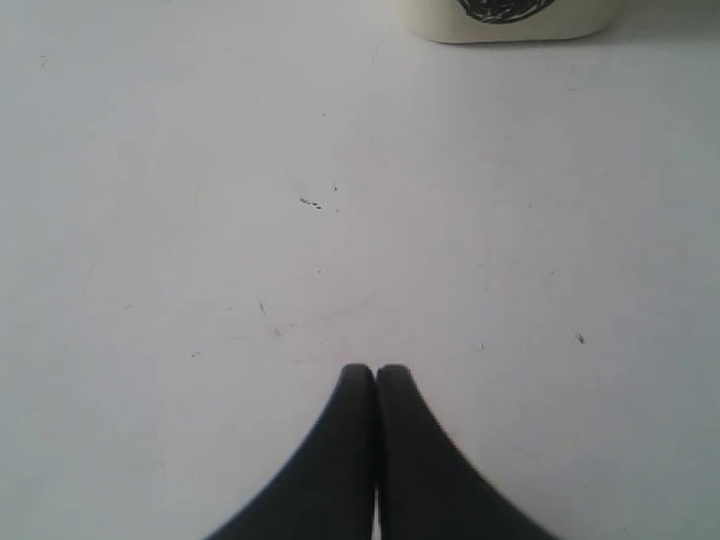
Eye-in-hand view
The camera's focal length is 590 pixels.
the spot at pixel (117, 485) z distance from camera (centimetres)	22.0
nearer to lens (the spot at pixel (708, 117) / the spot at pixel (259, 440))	spot at pixel (259, 440)
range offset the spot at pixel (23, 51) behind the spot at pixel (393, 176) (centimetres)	12.4
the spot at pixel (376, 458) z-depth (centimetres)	9.3
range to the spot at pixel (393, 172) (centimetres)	32.4
